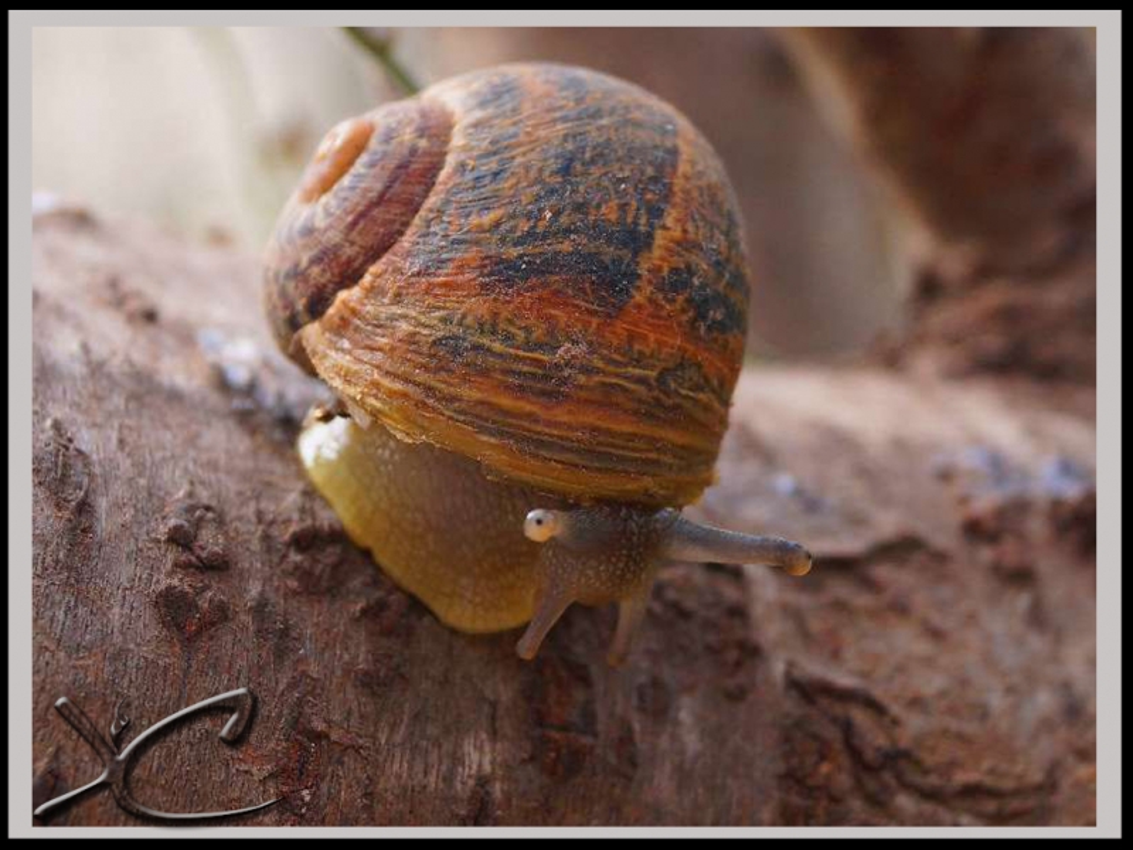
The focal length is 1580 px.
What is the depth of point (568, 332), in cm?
9.1
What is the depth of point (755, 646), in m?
0.11
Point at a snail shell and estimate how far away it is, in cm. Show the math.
Position in the image: (526, 281)
Endpoints: (300, 183), (734, 374)
Size in pixels = √((734 − 300)² + (374 − 183)²) = 474 px
True size ≈ 2.8 cm
Depth = focal length × true size ÷ size in pixels = 1580 × 2.8 ÷ 474 = 9.3 cm
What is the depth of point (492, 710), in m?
0.10
